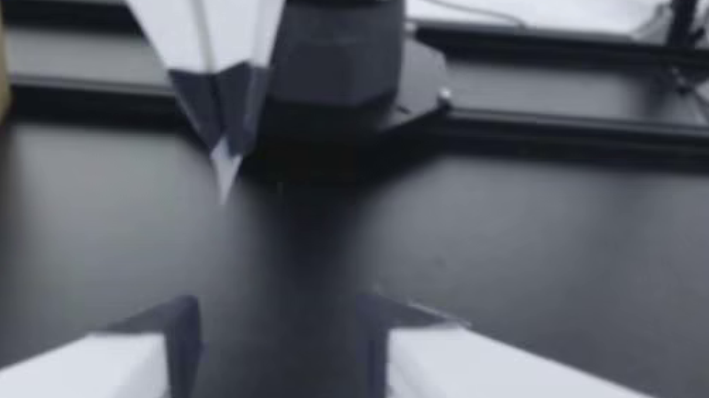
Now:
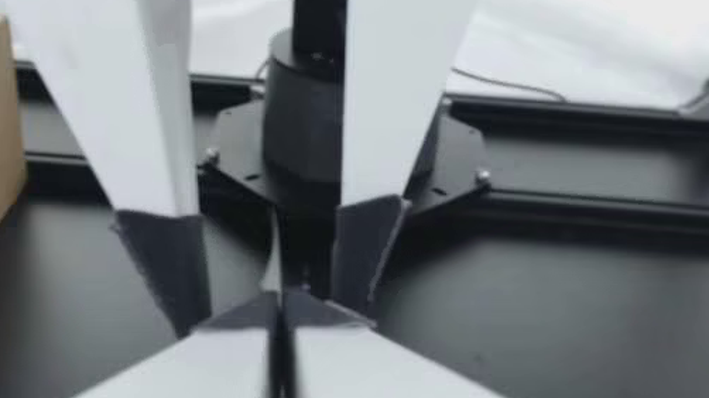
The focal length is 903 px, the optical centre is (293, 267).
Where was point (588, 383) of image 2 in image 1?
[538, 283]
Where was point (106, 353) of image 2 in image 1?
[96, 260]
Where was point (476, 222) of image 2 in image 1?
[439, 140]
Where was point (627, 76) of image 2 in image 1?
[585, 3]
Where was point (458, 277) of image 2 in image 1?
[421, 190]
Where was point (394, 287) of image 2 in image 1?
[362, 199]
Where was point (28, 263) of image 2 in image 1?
[17, 179]
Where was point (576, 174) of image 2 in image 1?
[534, 95]
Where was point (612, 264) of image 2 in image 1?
[564, 178]
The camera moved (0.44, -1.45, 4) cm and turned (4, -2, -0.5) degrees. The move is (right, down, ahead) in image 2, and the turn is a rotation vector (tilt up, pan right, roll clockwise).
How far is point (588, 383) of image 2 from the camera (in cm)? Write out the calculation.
Same point in image 1: (538, 283)
Lens distortion: small
Without the rotation = (538, 283) rotated by (-4, 2, 0.5) degrees = (573, 349)
Parallax in y = 349 − 383 = -34 px
Pixels from centre = 349 − 267 = 82 px
Depth = (focal length × move down − pixels from centre × move ahead) ÷ parallax = (903 × (-1.45) − 82 × 4) ÷ (-34) = (-1309.35 − 328) ÷ (-34) = -1637.35 ÷ (-34) = 48.2 cm
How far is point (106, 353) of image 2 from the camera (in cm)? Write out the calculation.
Same point in image 1: (96, 260)
Lens distortion: small
Without the rotation = (96, 260) rotated by (-4, 2, 0.5) degrees = (128, 321)
Parallax in y = 321 − 353 = -32 px
Pixels from centre = 321 − 267 = 54 px
Depth = (focal length × move down − pixels from centre × move ahead) ÷ parallax = (903 × (-1.45) − 54 × 4) ÷ (-32) = (-1309.35 − 216) ÷ (-32) = -1525.35 ÷ (-32) = 47.7 cm
